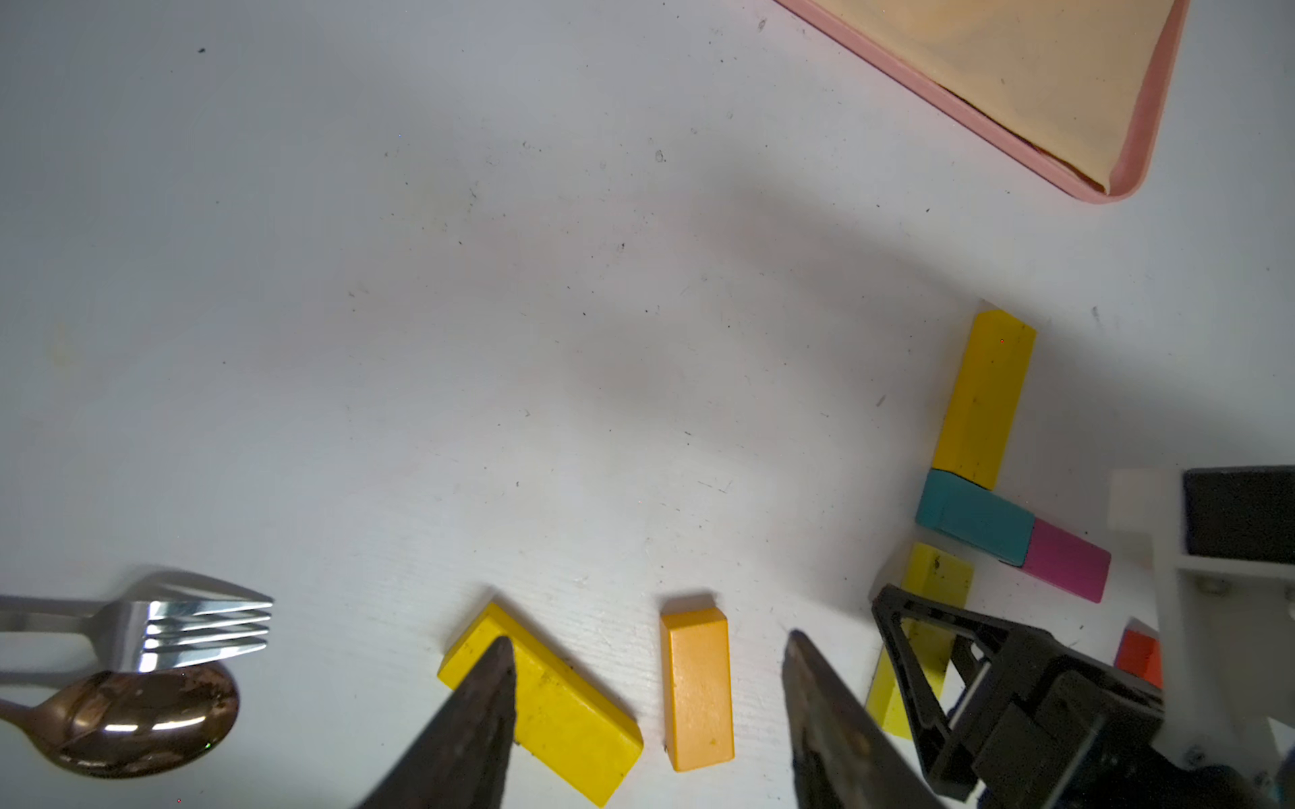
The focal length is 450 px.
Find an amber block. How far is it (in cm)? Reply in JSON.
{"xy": [697, 689], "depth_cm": 20.4}
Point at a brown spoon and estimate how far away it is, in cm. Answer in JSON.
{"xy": [141, 721], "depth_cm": 16.8}
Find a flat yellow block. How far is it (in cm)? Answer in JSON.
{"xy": [546, 708], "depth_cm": 18.9}
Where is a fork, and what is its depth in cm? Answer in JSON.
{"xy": [195, 623], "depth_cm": 17.3}
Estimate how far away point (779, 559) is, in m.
0.230
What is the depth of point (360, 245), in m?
0.194
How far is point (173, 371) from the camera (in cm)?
17.8
